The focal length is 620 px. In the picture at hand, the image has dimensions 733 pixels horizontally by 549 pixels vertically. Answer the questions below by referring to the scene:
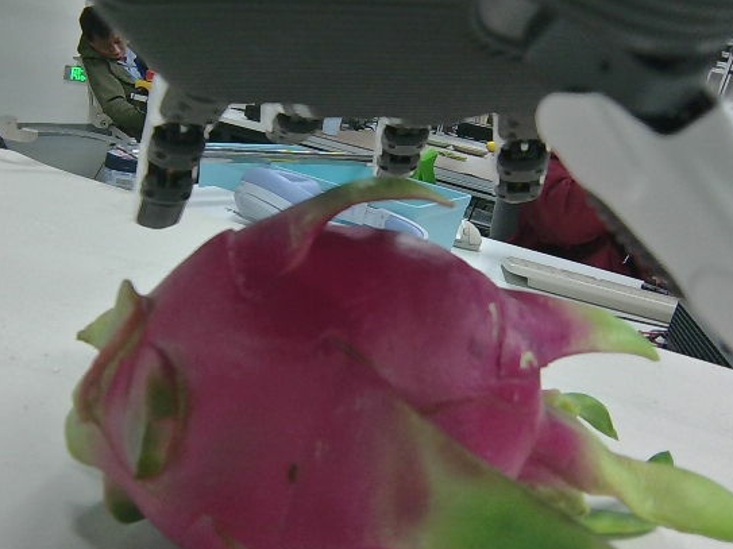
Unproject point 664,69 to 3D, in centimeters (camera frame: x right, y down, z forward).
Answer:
(3.3, -2.3, 6.9)

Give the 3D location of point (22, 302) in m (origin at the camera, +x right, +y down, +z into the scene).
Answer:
(-0.173, 0.014, 0.307)

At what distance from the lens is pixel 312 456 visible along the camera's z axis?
0.448 ft

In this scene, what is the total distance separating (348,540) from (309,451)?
21 mm

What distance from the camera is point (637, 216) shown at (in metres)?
0.081

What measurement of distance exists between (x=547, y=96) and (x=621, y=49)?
0.041ft

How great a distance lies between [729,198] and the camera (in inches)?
2.88

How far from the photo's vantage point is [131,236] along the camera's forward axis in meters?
0.448

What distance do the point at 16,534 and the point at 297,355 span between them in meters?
0.104

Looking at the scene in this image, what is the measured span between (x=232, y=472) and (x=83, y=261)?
28.6cm

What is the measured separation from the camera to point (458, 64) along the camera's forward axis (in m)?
0.083

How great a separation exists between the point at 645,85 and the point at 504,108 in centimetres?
2.3

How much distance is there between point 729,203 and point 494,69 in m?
0.033

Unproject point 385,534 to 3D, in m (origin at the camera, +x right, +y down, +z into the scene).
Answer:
(0.004, 0.057, 0.136)

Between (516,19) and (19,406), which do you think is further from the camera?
(19,406)

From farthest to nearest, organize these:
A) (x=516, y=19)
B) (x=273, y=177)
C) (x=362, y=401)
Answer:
(x=273, y=177), (x=362, y=401), (x=516, y=19)

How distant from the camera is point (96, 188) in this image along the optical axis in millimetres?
557

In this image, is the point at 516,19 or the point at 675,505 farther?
the point at 675,505

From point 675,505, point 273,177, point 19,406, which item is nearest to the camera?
point 675,505

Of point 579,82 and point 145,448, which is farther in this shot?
point 145,448

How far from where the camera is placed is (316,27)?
0.258 ft

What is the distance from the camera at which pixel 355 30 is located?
0.079 metres

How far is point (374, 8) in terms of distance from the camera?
7.5 centimetres
